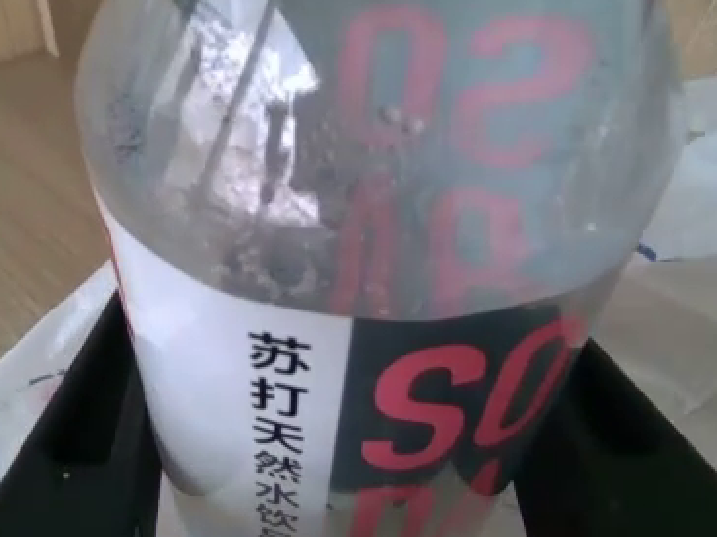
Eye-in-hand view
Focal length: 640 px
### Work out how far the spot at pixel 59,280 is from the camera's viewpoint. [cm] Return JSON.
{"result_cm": 30}

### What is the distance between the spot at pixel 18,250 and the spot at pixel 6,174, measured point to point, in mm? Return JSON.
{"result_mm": 68}

